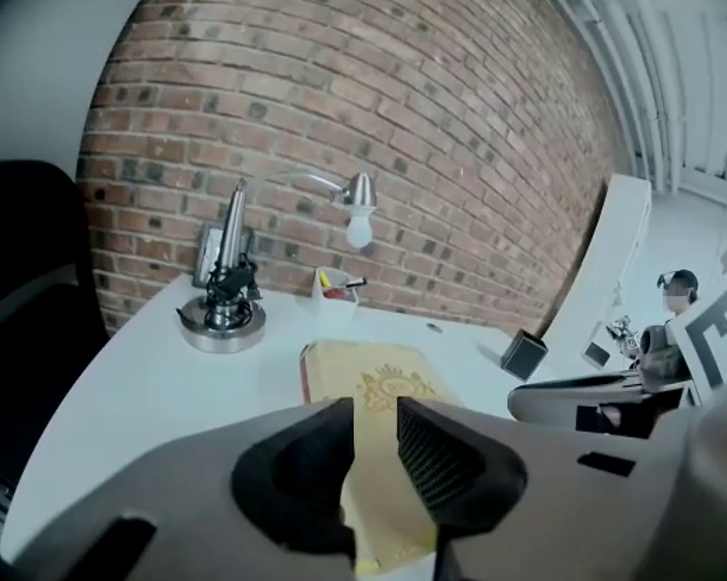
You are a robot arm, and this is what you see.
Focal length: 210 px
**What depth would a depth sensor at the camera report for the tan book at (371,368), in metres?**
0.222 m

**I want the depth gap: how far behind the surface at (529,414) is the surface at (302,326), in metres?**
0.317 m

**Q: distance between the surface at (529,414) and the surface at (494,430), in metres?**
0.091 m

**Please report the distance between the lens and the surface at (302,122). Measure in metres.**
0.383 m

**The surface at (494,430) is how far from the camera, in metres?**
0.061 m

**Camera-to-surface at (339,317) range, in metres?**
0.467 m

